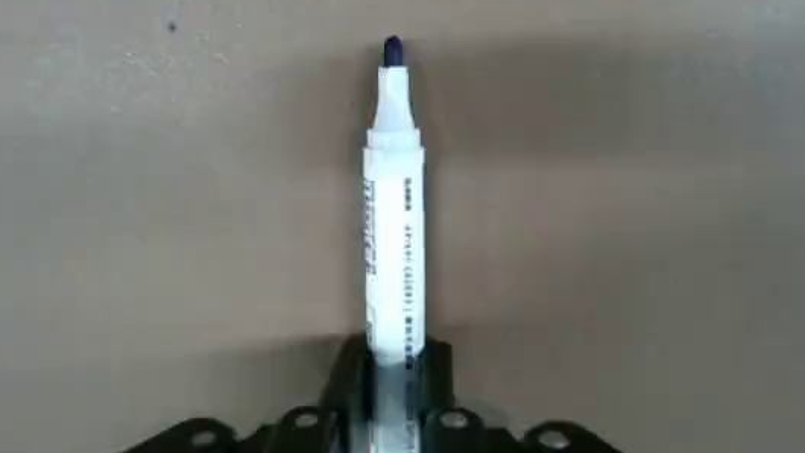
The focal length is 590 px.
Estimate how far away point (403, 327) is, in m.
0.141
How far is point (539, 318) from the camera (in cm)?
15.5
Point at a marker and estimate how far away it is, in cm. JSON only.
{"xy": [394, 152], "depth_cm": 13.5}
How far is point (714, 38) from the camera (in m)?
0.145
